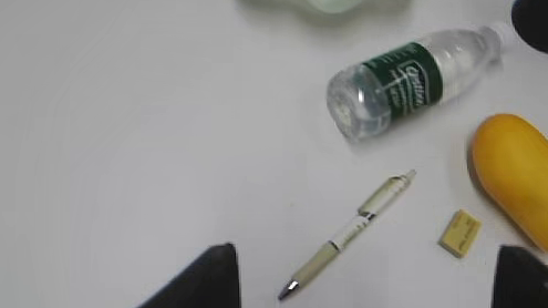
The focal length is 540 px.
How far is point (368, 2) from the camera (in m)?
0.513
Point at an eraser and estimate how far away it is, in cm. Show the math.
Location: (459, 235)
Endpoints: (450, 252), (470, 216)
Apparent span = √((470 - 450)² + (252 - 216)²) = 41 px
Physical span ≈ 3.3 cm
Depth = focal length × physical span / apparent span = 540 × 3.3 / 41 = 43.5 cm
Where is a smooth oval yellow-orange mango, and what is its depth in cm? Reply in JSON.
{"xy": [521, 172], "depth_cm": 41.8}
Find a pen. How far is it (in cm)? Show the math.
Location: (393, 186)
Endpoints: (279, 299), (410, 170)
Apparent span = √((410 - 279)² + (299 - 170)²) = 184 px
Physical span ≈ 14.6 cm
Depth = focal length × physical span / apparent span = 540 × 14.6 / 184 = 42.8 cm
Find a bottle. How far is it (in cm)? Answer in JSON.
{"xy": [417, 75], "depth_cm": 42.6}
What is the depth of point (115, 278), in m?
0.378
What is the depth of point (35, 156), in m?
0.399
